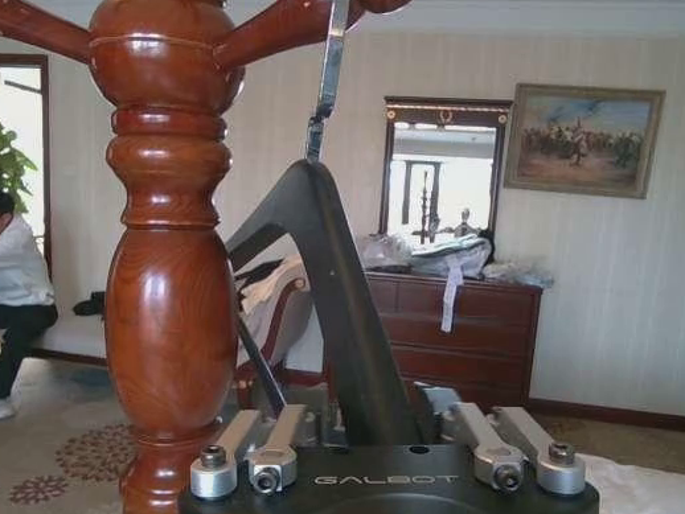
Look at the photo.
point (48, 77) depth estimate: 366.6 cm.
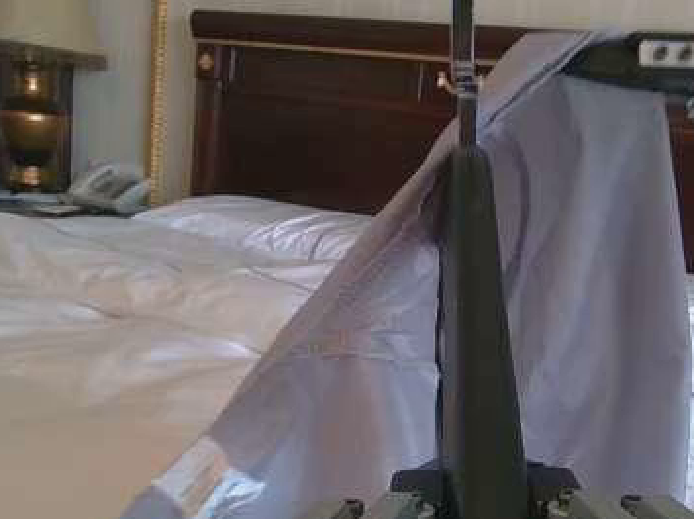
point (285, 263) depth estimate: 140.5 cm.
